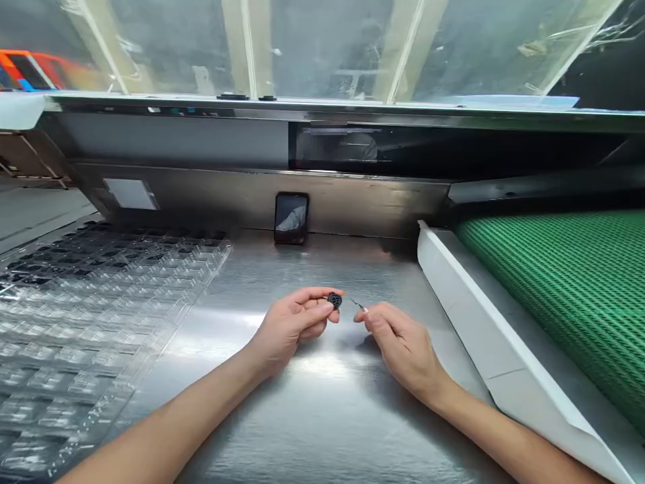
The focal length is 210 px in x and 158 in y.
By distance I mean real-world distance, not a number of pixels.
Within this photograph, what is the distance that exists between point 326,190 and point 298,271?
0.807 feet

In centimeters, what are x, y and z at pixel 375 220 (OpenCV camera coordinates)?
(13.0, -7.4, 55.0)

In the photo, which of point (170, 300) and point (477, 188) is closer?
point (170, 300)

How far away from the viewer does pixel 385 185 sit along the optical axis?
46.4 cm

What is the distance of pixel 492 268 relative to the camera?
340 millimetres

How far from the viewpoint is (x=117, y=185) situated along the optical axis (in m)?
0.464

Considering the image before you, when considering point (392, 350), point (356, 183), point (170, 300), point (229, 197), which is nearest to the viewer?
point (392, 350)

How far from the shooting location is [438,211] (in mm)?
537

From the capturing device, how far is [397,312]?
0.925 ft

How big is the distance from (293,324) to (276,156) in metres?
0.434

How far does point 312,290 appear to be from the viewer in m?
0.294

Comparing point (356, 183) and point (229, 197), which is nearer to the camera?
point (356, 183)

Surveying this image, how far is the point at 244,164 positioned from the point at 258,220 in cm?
17.5

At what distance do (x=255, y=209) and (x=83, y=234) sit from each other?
44.5 cm

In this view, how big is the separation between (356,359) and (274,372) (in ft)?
0.619

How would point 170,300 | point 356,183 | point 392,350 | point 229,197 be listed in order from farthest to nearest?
point 229,197 > point 356,183 > point 170,300 > point 392,350

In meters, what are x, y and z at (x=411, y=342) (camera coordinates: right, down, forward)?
(0.101, 0.154, 0.261)

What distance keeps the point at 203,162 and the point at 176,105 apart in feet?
0.754

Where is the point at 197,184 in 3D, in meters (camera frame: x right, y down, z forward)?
(-0.306, -0.186, 0.481)

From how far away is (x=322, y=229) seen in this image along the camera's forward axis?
579 mm

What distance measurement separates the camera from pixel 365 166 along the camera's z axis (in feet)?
3.319

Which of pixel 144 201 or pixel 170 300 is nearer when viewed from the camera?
pixel 170 300

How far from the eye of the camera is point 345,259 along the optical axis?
52.1 cm
